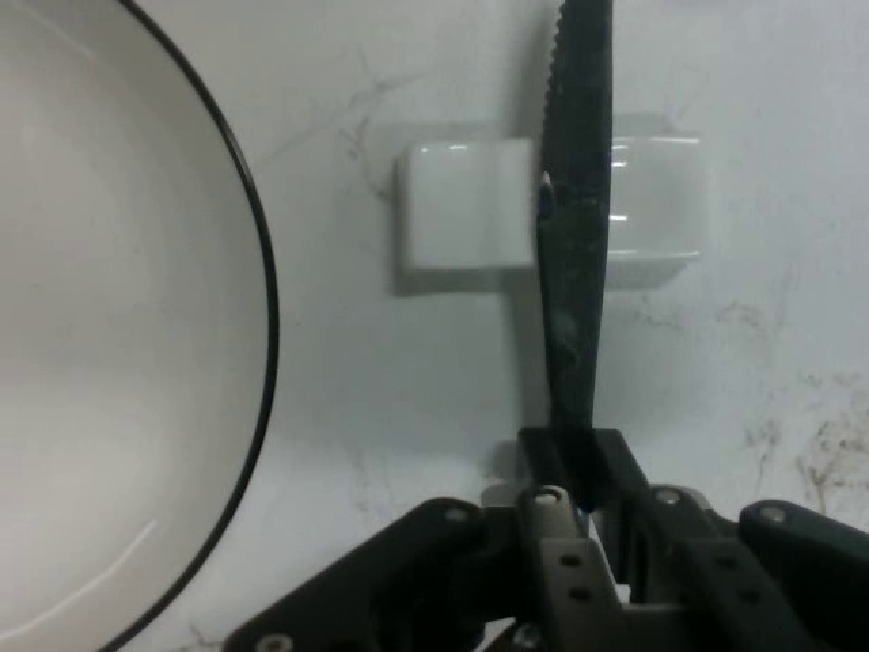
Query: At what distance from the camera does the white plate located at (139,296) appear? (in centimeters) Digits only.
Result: 20
